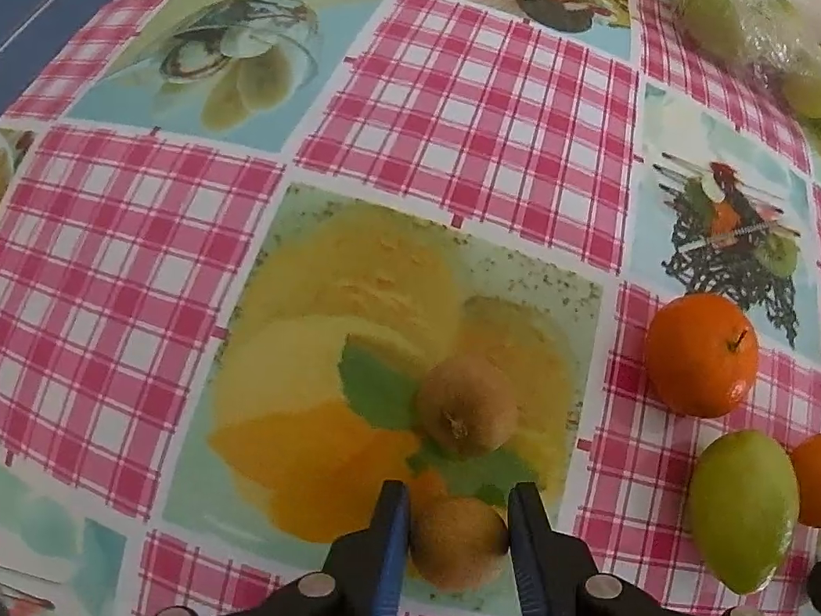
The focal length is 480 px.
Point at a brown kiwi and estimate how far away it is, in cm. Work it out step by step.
Pixel: (465, 401)
Endpoints: (435, 367), (500, 445)
Size in pixels = √((500 - 435)² + (445 - 367)²) = 102 px
Real size ≈ 2.6 cm
Depth = focal length · real size / size in pixels = 480 · 2.6 / 102 = 12.2 cm
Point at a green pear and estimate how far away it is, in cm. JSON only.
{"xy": [743, 486], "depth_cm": 11.8}
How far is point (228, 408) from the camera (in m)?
0.126
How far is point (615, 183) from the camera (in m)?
0.171
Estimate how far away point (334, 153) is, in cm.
15.1
